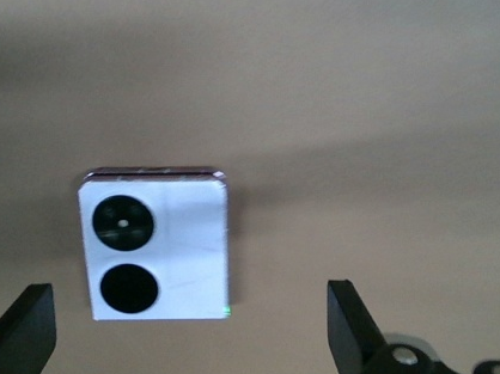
1. The gripper needs to line up with the phone; what side-to-side move does that take?
A: right 0.02 meters
B: left 0.02 meters
B
2. How far does the arm still need to advance before the fingertips are even with the phone?
A: 0.07 meters
B: 0.12 meters
A
